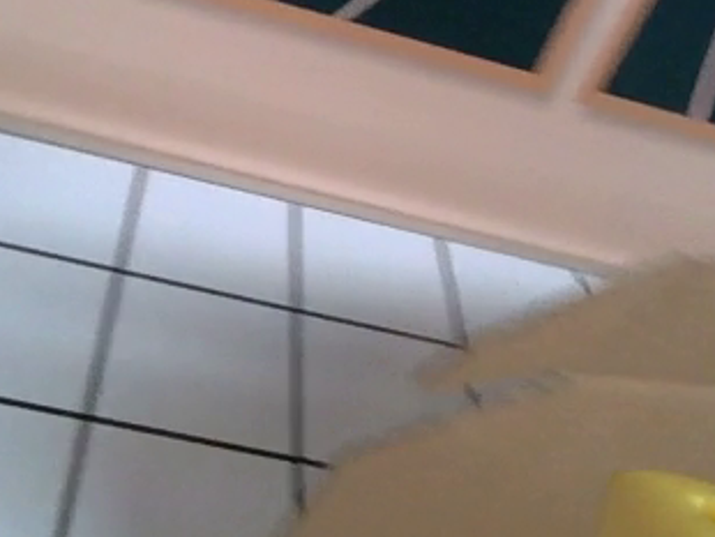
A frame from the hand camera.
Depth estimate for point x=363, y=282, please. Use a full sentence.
Seen from the camera, point x=363, y=282 lies at a depth of 55.0 cm.

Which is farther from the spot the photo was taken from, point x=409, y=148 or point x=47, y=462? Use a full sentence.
From the camera's viewpoint, the farther of point x=409, y=148 and point x=47, y=462 is point x=409, y=148.

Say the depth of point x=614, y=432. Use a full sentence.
Looking through the camera, point x=614, y=432 is about 22.3 cm away.

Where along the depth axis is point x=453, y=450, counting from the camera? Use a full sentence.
The scene depth at point x=453, y=450 is 21.8 cm.

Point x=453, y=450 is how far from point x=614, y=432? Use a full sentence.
Point x=453, y=450 lies at a distance from point x=614, y=432 of about 3.8 cm.

